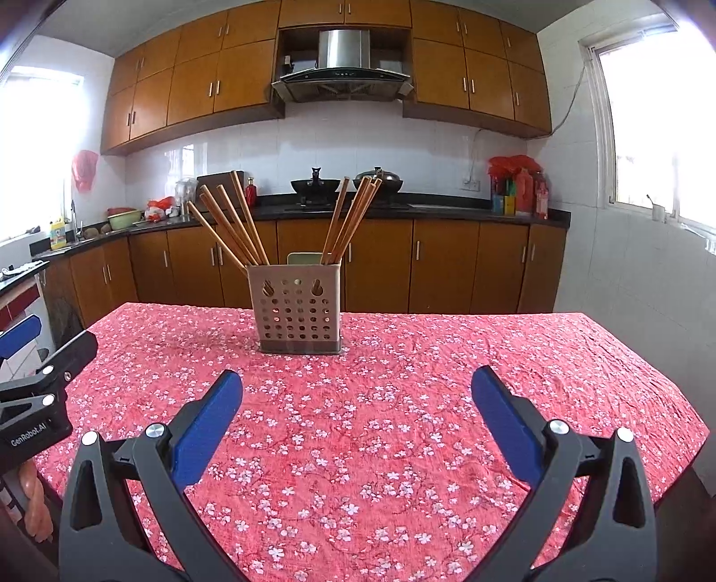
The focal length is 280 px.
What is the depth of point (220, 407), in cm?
8.8
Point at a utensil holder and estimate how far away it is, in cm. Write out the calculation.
Position in the image: (294, 300)
Edges: (253, 310), (339, 309)
Size in the image = √((339 - 253)² + (310 - 309)²) = 86 px
Real size ≈ 12.1 cm
Distance from the camera = focal length · real size / size in the image = 280 · 12.1 / 86 = 39.4 cm
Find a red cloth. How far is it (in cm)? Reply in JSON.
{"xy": [361, 463], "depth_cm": 21.8}
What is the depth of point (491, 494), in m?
0.170
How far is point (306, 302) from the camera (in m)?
0.363
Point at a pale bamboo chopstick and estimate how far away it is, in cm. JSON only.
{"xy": [195, 211], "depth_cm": 29.5}
